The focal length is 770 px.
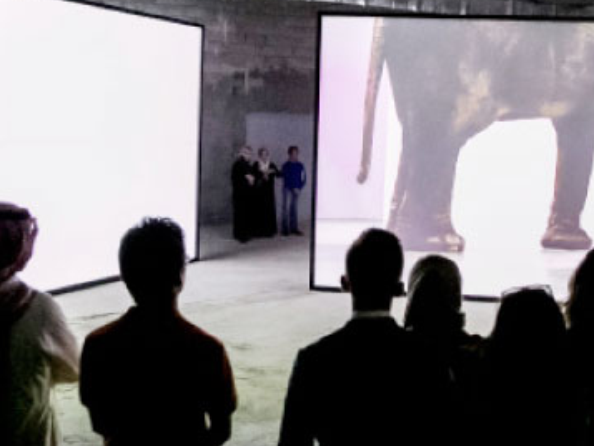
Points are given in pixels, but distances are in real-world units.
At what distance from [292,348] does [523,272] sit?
198cm

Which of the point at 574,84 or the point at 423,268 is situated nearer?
the point at 423,268

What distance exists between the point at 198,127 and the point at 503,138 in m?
3.43

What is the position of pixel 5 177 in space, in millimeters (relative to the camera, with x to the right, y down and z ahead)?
(-2162, -345, 5988)

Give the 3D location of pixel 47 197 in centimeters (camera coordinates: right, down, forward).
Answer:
(-197, -21, 635)

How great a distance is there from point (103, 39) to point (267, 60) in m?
4.38

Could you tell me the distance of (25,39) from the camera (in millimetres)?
6131

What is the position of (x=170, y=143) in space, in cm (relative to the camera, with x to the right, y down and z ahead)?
(-123, -78, 773)

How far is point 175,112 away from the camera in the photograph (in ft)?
25.4

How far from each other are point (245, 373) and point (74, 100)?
2974 mm

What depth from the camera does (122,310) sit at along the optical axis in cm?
644

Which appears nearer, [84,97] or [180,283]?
[180,283]

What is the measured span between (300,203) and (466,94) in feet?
18.4

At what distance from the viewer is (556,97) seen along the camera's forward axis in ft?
19.1

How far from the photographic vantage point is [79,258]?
6.76 m

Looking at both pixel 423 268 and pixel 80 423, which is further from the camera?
pixel 80 423

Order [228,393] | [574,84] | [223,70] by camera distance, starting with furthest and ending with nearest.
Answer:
1. [223,70]
2. [574,84]
3. [228,393]

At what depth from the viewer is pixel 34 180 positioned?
20.4 ft

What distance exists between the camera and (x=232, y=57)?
10.7m

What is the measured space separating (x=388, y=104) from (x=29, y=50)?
9.28 ft

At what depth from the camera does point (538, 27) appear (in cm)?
584

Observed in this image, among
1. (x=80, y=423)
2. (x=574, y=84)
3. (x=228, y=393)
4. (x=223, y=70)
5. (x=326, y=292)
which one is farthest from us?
(x=223, y=70)

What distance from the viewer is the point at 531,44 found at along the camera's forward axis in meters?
5.83
